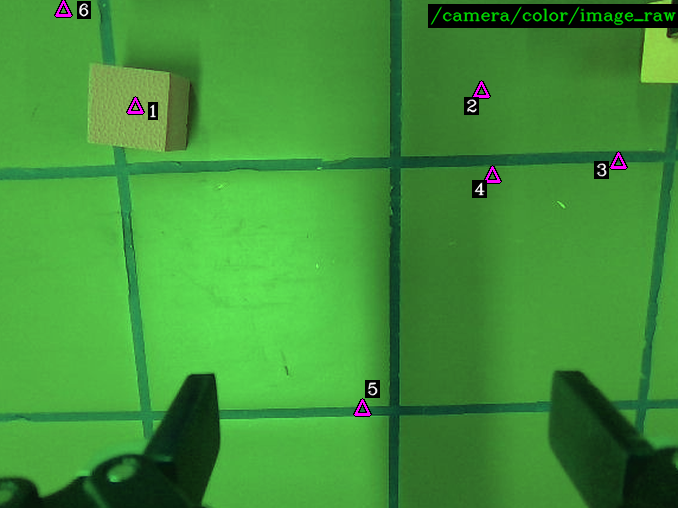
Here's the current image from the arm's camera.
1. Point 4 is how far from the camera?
Estimated at 0.489m.
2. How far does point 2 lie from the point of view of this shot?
Roughly 0.472m from the viewpoint.
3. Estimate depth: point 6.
Close to 0.459m.
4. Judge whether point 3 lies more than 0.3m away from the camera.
yes
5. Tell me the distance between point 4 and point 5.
My estimate is 0.255m.
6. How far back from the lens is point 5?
It's 0.545m away.
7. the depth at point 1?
Estimated at 0.418m.
